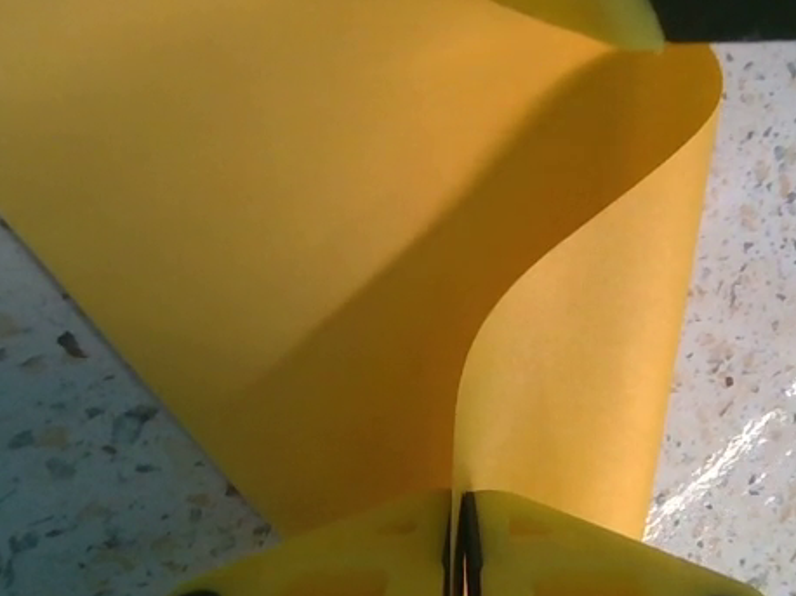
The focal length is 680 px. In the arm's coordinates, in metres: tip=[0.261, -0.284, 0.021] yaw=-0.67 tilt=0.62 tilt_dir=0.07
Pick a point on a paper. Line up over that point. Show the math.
Paper: at (230, 82)
Going straight down, the gripper lands at: (435, 497)
Error right in the picture ≈ -0.028 m
Error up in the picture ≈ 0.058 m
Picture right, in the arm's axes = (cos(yaw), sin(yaw)) = (cos(-0.67), sin(-0.67)) = (0.784, -0.621)
Picture up, in the arm's axes = (-sin(yaw), cos(yaw)) = (0.621, 0.784)
Move = error right × picture right + error up × picture up = -0.028 × (0.784, -0.621) + 0.058 × (0.621, 0.784) = (0.014, 0.063) m
Target = tip + move = (0.261, -0.284) + (0.014, 0.063) = (0.275, -0.221) m
Distance to move = √(0.014² + 0.063²) = 0.065 m
Lined up to begin with (within 0.02 m)? 0.065 ≥ 0.02, so no
